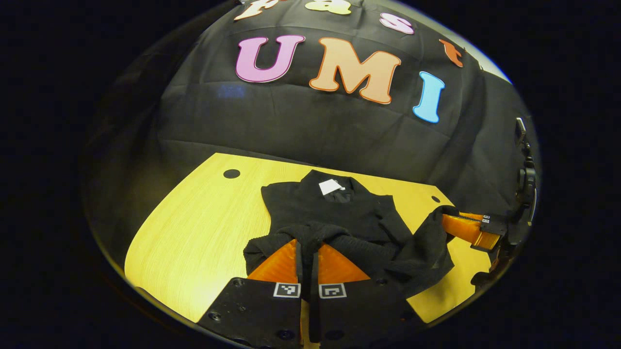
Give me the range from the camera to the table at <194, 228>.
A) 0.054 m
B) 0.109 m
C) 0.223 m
C
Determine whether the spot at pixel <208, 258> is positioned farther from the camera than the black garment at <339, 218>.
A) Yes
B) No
B
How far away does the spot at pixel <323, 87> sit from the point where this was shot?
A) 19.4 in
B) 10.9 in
A
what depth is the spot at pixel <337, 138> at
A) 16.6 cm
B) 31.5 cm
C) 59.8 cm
C
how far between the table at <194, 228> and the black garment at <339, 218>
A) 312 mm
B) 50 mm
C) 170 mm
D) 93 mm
A
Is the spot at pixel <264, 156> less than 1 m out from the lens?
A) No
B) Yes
B
